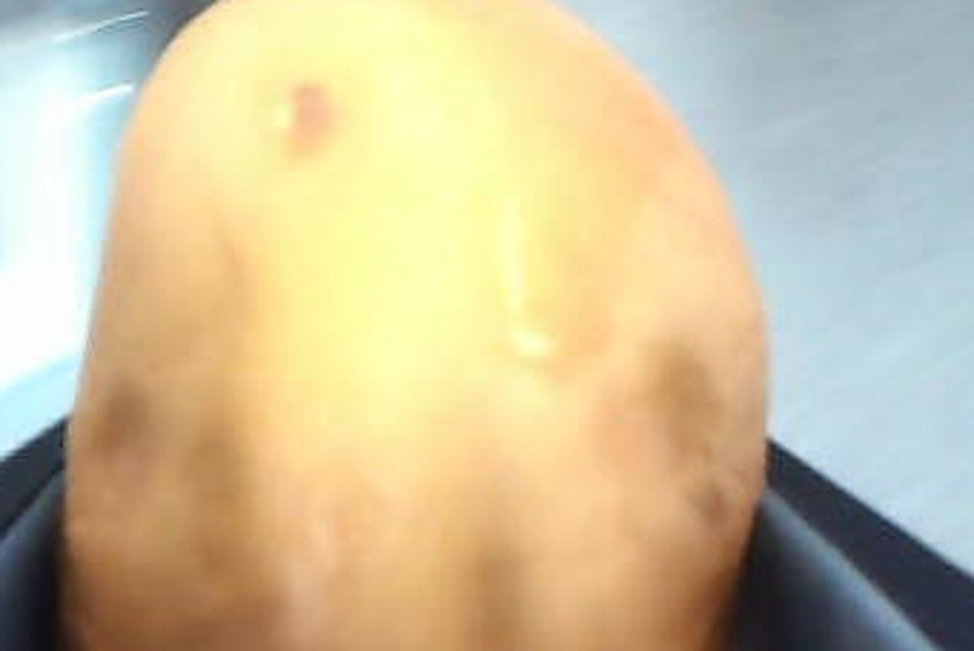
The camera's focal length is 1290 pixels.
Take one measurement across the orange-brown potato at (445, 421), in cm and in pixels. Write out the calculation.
True size ≈ 5.5 cm
Opposite edges: (73, 421), (763, 421)
Size in the image = 763 − 73 = 690 px
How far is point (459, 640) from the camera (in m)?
0.084
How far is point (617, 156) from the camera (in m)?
0.096
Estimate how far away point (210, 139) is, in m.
0.094
